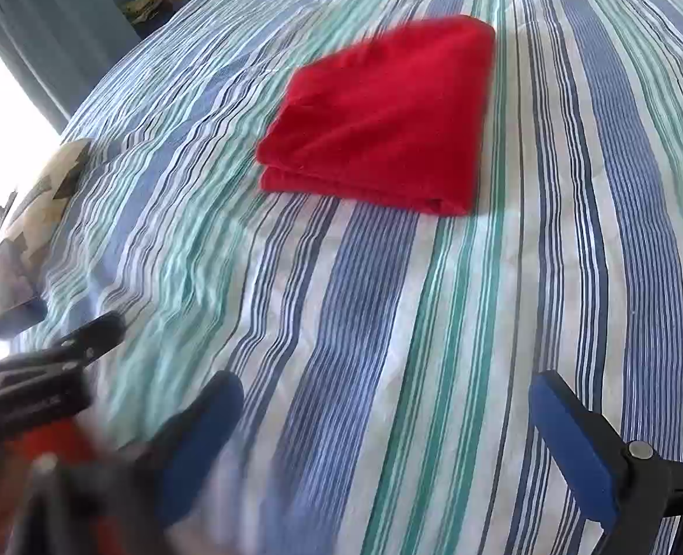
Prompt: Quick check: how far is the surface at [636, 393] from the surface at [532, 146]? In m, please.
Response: Straight line: 0.203m.

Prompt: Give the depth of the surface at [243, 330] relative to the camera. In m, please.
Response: Somewhere near 0.265m.

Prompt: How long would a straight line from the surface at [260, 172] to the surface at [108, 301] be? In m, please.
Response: Somewhere around 0.216m.

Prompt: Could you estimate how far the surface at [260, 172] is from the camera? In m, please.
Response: Roughly 0.336m from the viewpoint.

